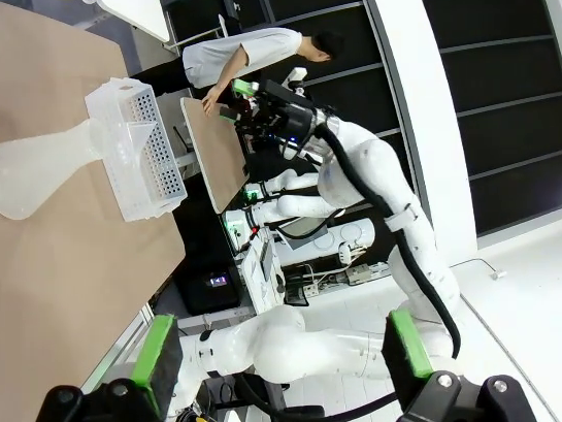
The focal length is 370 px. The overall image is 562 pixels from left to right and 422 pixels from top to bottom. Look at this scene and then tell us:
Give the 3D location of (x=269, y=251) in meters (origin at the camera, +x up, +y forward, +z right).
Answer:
(-0.282, 2.609, -0.080)

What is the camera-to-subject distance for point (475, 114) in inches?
174.80

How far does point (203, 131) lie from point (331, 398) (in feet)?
8.176

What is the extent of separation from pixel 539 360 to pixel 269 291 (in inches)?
98.44

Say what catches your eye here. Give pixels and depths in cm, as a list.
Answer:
- flask (33, 170): 36.4 cm

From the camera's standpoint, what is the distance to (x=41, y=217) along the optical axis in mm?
458

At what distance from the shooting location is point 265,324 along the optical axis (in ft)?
2.627

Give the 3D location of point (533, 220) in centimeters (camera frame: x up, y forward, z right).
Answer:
(-12.2, 463.4, 372.7)

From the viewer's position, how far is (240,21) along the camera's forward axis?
4.672 meters

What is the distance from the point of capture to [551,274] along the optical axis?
353.0cm

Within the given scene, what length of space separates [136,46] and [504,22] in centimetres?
470.0

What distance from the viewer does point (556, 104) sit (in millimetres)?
4264

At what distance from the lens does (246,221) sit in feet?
6.325

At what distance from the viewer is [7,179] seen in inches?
14.80

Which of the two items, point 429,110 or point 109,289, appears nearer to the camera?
point 109,289

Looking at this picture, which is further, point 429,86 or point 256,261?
point 429,86

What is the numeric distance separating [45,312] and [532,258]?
504.9 cm
